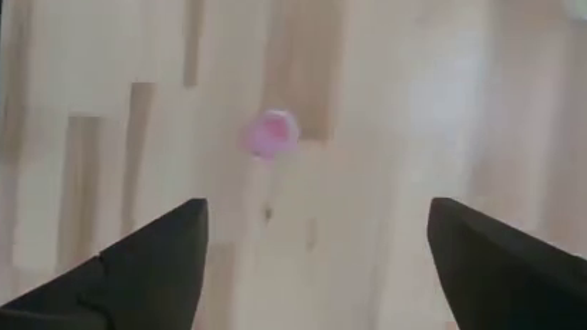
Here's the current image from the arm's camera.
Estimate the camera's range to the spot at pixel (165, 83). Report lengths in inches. About 12.2 in
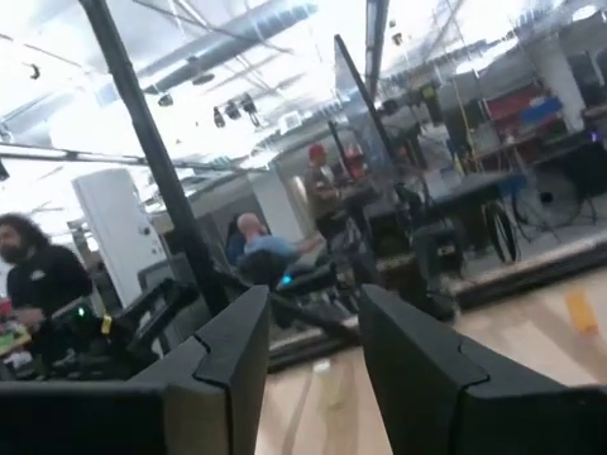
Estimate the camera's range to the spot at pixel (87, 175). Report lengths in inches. About 154.7 in
